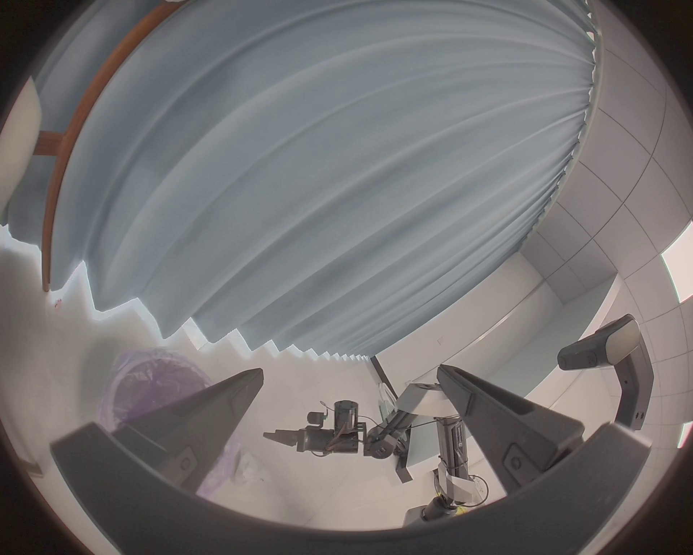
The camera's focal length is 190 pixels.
The depth at the point at 345,342 is one hundred thirty centimetres.
The z-distance from the camera to the point at 296,367 is one hundred centimetres.
The range from the camera to the point at 366,198 is forty-five centimetres.
Measured point to point, the point at 387,123 and the point at 480,329 are two hundred sixty-two centimetres apart.
Ranking the point at 488,278 and the point at 387,123 by depth, the farther comes out as the point at 488,278.
The point at 460,306 lies at a distance from the point at 296,367 of about two hundred eighteen centimetres.
